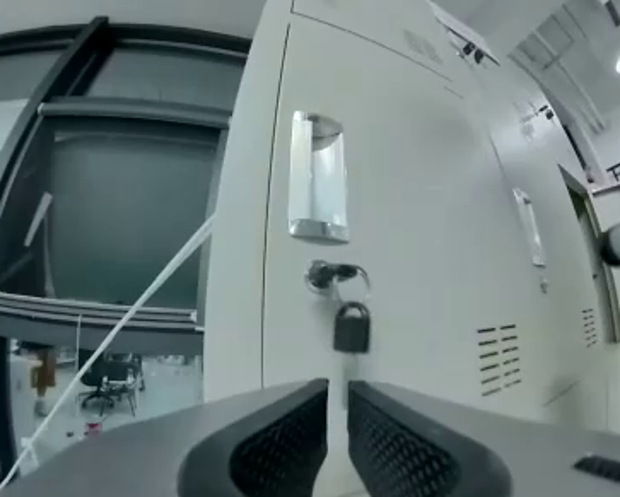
The metal handle at (316, 178) appears at a camera distance of 7.1 in.
In the real scene, the spot at (130, 224) and the spot at (210, 98) are separated by 29.6 in, point to point.
The image puts the spot at (335, 23) at a depth of 10.3 in.
The range offset of the spot at (554, 146) beyond the spot at (540, 410) is 10.1 in.
The spot at (171, 173) appears at a camera distance of 37.7 in.
Measured point to point, the spot at (171, 173) and the spot at (554, 146) are 48.9 in apart.
The image puts the spot at (303, 286) at a depth of 6.0 in.
